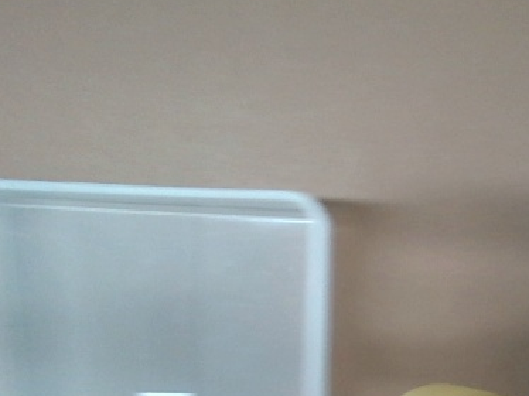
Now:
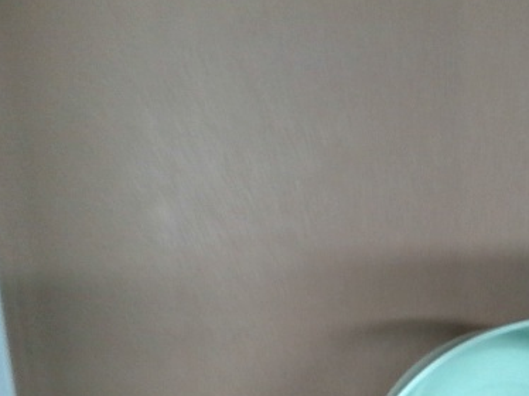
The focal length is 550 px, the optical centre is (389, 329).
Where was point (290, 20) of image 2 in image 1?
[492, 387]
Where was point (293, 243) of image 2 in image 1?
out of view
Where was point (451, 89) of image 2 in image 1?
out of view
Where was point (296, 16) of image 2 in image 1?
[495, 385]
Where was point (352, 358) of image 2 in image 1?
out of view
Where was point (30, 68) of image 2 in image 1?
out of view
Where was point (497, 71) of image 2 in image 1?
out of view
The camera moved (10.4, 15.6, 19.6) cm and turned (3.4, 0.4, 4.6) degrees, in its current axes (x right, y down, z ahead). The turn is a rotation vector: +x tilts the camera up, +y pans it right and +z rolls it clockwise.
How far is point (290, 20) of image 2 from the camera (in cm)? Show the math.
In image 1: (492, 387)
Lens distortion: small
Corrected for the turn = (492, 387) rotated by (-3.4, -0.4, -4.6) degrees = (494, 412)
Shift in y = 412 - 20 = 392 px
Pixels from centre = 412 - 329 = 83 px
Depth = (focal length * move down - pixels from centre * move ahead) / shift = (550 * 15.6 - 83 * 19.6) / 392 = (8580 - 1626.8) / 392 = 6953.2 / 392 = 17.7 cm
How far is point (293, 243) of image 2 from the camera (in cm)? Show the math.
In image 1: out of view, so can't triangulate
Depth by eye: about 18.9 cm
